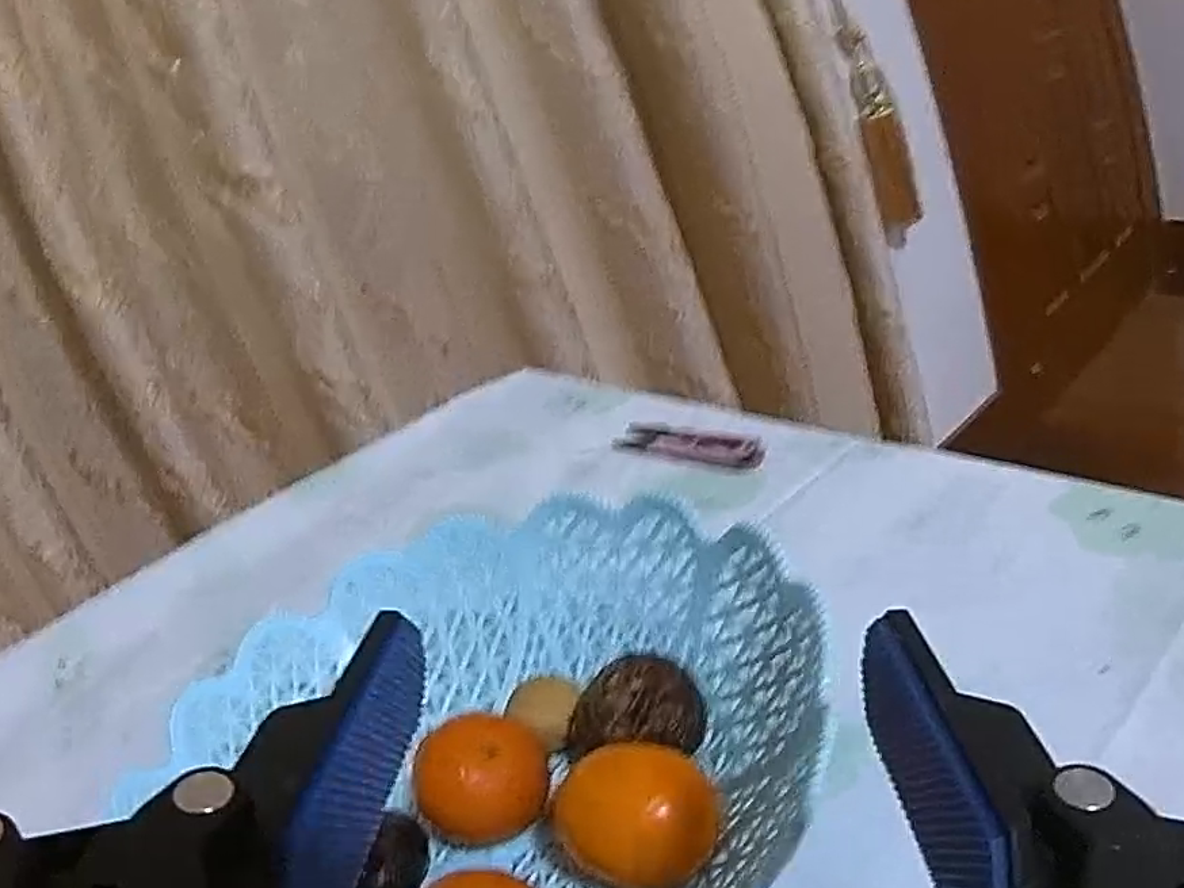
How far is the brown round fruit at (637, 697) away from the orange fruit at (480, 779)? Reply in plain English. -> Between the brown round fruit at (637, 697) and the orange fruit at (480, 779), the distance is 0.049 meters.
